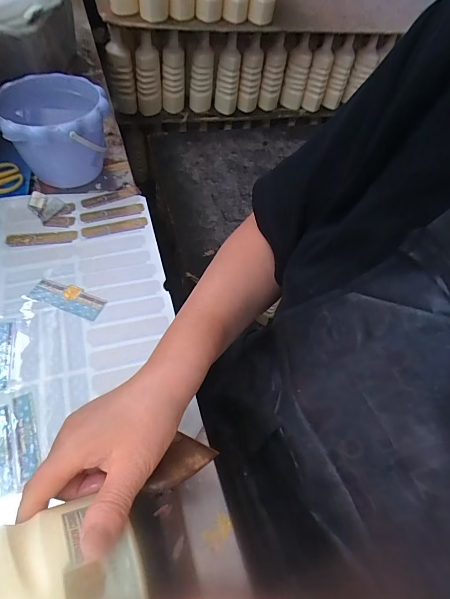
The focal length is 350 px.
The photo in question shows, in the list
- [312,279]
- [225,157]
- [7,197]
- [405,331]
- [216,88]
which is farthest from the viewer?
[216,88]

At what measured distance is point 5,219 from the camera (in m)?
0.493

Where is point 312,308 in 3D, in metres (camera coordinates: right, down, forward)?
(0.066, 0.007, 0.266)

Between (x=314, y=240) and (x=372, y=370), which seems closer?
(x=372, y=370)

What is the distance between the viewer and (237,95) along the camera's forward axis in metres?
1.328

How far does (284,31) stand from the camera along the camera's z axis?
1.204 m

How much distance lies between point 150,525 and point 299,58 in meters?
1.498

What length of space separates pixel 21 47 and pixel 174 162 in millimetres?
598

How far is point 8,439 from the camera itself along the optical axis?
340 mm

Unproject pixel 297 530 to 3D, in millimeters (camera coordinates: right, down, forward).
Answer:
(63, 200, 303)

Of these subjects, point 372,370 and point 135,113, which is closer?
point 372,370

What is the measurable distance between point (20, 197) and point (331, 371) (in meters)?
0.493

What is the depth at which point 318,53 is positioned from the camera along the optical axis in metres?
1.254

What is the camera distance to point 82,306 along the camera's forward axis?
1.398ft

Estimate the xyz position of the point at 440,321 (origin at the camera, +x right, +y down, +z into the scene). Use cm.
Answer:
(12.0, 1.2, 19.8)

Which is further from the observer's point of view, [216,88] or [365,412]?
[216,88]

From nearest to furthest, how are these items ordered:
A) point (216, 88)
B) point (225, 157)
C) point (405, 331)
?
point (405, 331) → point (225, 157) → point (216, 88)

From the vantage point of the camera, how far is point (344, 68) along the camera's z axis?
1.298 m

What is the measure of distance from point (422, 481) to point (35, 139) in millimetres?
525

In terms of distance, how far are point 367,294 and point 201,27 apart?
1.216 metres

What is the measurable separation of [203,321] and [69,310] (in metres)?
0.214

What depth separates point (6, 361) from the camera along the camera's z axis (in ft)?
1.245

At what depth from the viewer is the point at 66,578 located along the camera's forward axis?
0.625 ft
